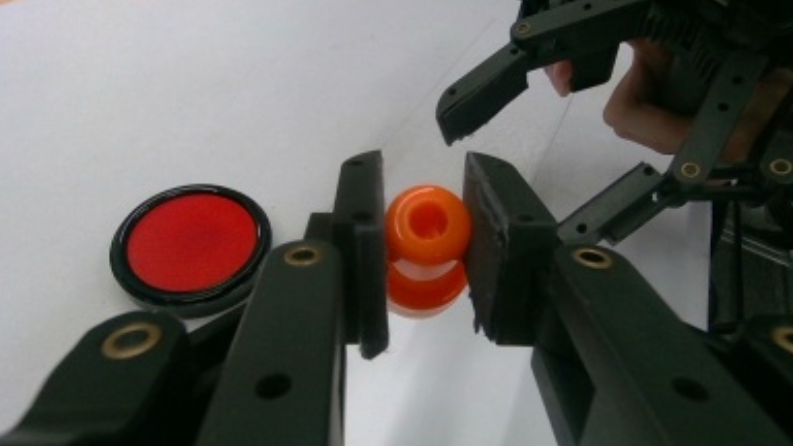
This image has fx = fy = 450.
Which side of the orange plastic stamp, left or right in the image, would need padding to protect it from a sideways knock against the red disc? left
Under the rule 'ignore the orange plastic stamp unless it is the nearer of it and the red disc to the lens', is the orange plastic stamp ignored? no
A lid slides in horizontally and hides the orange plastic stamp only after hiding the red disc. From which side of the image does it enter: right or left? left
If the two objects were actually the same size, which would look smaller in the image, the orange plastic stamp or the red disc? the red disc
